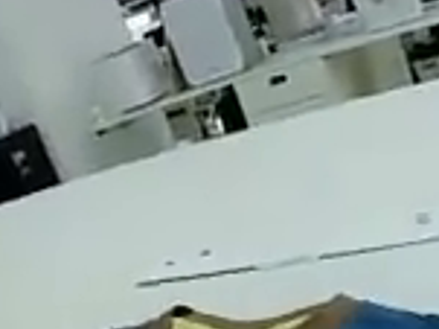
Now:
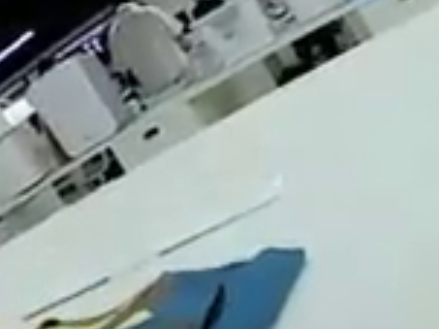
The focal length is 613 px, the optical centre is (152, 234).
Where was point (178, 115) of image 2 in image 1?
[310, 68]
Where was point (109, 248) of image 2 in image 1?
[250, 228]
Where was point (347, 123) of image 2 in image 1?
out of view
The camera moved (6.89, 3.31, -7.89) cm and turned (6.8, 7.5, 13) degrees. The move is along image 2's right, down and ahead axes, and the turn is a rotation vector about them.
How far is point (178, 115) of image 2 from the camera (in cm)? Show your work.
In image 1: (310, 68)
Lens distortion: too large to triangulate
Estimated depth ≈ 243.9 cm
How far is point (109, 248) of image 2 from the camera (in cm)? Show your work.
In image 1: (250, 228)
Lens distortion: small
With the camera's turn undone = (250, 228) rotated by (-6.8, -7.5, -13) degrees = (174, 287)
Parallax in x = 174 - 109 = 65 px
Pixels from centre = 174 - 152 = 22 px
Depth = (focal length × move right - pixels from centre × move ahead) / parallax = (613 × 6.89 - 22 × (-7.89)) / 65 = (4223.57 - (-173.58)) / 65 = 4397.15 / 65 = 67.6 cm
